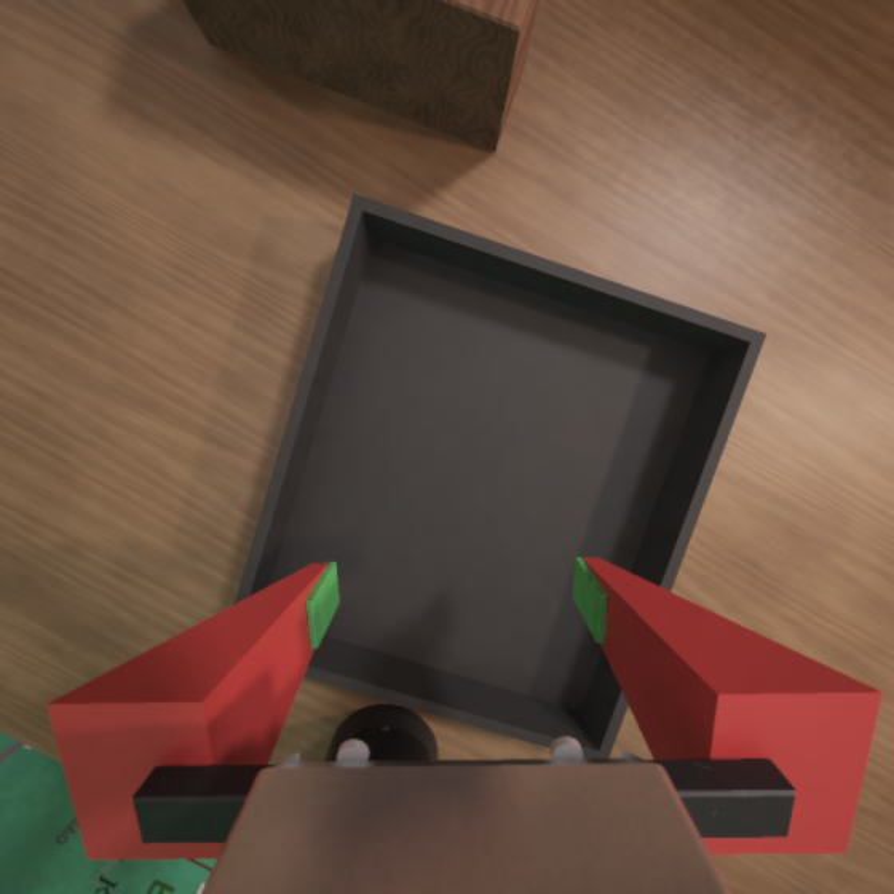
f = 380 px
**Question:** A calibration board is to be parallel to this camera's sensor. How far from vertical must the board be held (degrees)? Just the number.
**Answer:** 86

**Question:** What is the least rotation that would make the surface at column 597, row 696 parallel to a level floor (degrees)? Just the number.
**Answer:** 90

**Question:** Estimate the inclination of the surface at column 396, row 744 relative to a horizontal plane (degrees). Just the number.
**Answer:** 90

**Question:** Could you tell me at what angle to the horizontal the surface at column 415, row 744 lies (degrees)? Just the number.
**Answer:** 89

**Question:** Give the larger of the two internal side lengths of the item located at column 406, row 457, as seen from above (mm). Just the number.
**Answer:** 196

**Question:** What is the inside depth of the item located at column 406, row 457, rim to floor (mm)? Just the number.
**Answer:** 24

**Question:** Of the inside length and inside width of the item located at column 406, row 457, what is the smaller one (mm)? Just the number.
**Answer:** 173

